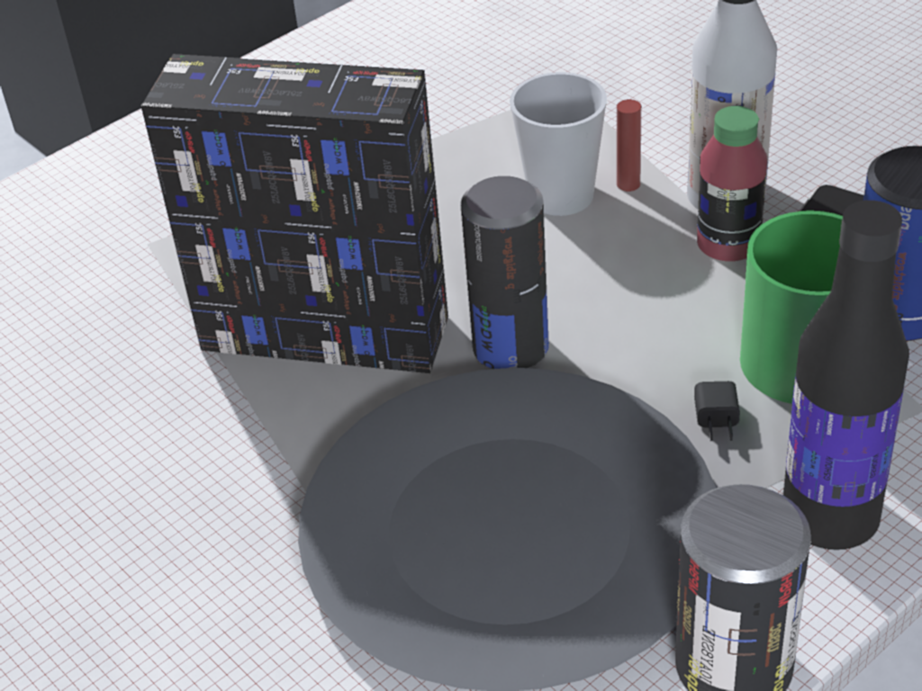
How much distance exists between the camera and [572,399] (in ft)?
3.416

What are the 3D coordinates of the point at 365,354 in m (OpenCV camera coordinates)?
(-0.066, 0.006, 1.086)

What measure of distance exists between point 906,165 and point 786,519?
31.8 centimetres

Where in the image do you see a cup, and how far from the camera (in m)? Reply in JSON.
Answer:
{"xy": [560, 147], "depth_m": 1.150}

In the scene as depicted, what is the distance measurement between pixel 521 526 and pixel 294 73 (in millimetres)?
317

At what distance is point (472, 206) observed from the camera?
1.002 m

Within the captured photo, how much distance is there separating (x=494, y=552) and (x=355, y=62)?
57.1 cm

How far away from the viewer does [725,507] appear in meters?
0.823

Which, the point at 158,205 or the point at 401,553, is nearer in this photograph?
the point at 401,553

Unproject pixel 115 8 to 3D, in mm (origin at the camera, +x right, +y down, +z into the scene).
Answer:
(-535, -523, 2451)

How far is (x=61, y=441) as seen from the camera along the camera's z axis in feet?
3.487

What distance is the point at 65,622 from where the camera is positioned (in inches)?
37.42

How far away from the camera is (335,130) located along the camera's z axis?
0.958 m

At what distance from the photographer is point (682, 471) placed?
0.987 m

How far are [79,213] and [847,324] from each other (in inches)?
25.70

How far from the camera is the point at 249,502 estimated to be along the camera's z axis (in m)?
1.011

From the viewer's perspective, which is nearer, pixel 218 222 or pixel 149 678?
pixel 149 678

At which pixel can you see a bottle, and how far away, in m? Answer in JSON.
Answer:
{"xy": [731, 185], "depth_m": 1.105}

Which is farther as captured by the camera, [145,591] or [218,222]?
[218,222]
